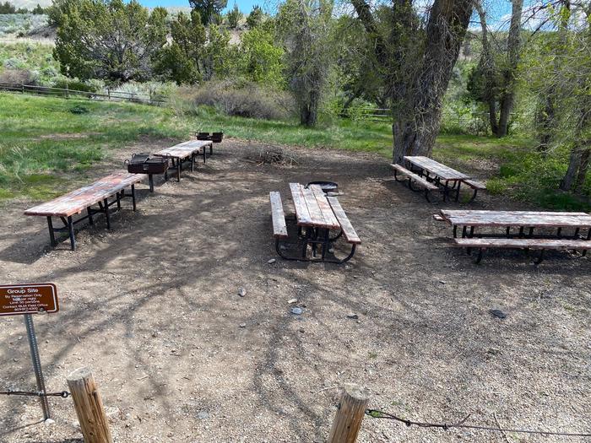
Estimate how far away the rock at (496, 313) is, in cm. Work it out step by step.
Endpoints: (489, 311), (506, 316)
Real size ≈ 18.1 cm
Size in pixels = √((506 - 489)² + (316 - 311)²) = 18 px
Focal length ≈ 430 px
Distance = focal length × real size / size in pixels = 430 × 18.1 / 18 = 432.4 cm
